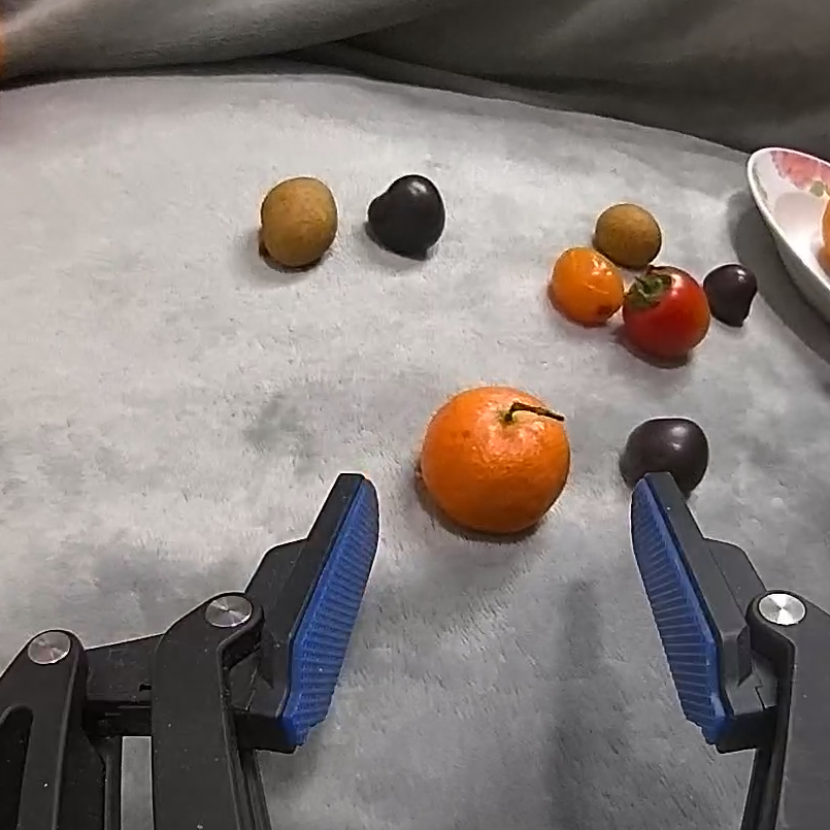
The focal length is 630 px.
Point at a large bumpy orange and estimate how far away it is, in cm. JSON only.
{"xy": [492, 452], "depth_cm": 14.3}
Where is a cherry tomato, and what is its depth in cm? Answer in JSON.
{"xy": [663, 312], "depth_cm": 21.0}
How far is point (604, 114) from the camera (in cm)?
36.4
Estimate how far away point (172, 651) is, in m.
0.07
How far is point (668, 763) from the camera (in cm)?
12.0
